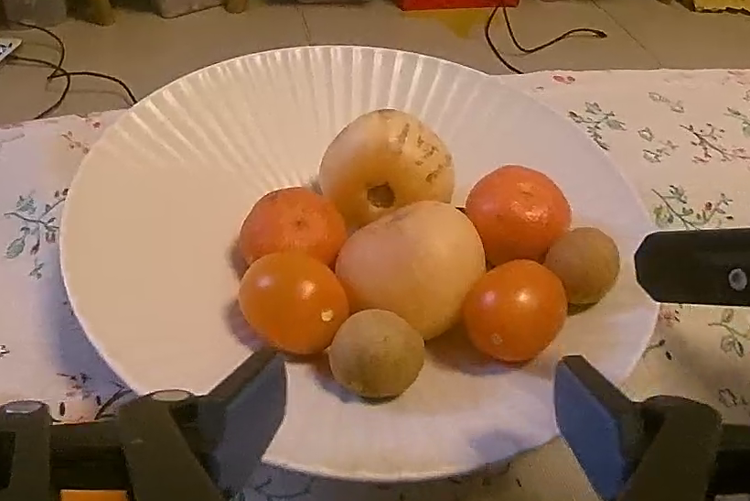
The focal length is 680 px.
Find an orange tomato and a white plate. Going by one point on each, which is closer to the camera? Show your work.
Orange tomato: pixel (291, 300), depth: about 20.0 cm
White plate: pixel (164, 192), depth: about 24.3 cm
Comparison: 20.0 < 24.3
Closer to the camera: orange tomato
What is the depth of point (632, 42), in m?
1.161
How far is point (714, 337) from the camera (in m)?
0.252
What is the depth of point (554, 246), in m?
0.223
